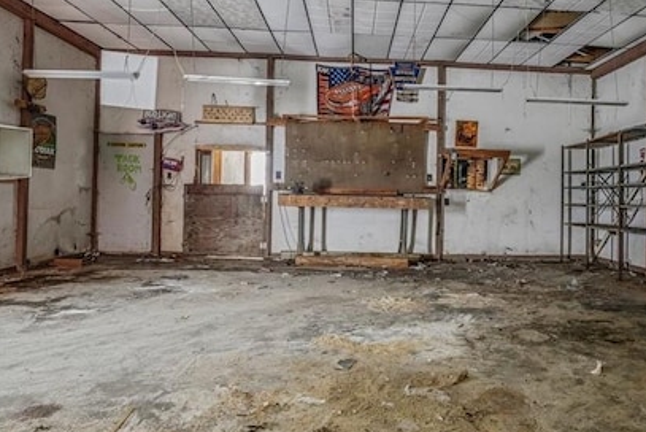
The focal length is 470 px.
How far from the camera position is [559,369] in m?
2.70

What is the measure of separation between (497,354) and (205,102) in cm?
651

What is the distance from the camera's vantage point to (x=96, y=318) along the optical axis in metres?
4.24

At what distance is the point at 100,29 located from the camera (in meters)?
7.24

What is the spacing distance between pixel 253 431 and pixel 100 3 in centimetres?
592

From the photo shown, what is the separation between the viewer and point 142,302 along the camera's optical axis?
4.82 meters

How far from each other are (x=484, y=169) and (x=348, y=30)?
10.5 feet

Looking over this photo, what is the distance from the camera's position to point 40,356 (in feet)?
10.9

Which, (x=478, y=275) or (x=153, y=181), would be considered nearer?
(x=478, y=275)

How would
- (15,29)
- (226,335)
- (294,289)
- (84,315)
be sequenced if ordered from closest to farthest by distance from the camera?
(226,335) < (84,315) < (294,289) < (15,29)

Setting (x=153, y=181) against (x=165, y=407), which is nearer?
(x=165, y=407)

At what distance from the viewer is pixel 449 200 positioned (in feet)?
25.5

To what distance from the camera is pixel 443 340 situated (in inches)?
131

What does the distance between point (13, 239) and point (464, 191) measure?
20.9 ft

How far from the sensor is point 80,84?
305 inches

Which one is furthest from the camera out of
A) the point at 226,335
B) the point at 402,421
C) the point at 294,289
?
the point at 294,289

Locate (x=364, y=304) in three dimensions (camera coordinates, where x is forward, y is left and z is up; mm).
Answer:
(4555, -417, -836)

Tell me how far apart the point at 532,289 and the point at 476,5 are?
11.1 feet

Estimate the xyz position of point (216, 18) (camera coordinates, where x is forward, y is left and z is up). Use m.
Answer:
(6.44, 1.36, 2.62)

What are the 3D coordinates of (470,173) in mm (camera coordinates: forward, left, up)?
(7669, -2495, 708)

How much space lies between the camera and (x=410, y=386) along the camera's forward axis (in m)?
2.54

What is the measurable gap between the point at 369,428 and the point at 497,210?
6.33 metres

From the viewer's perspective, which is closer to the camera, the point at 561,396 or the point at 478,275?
the point at 561,396
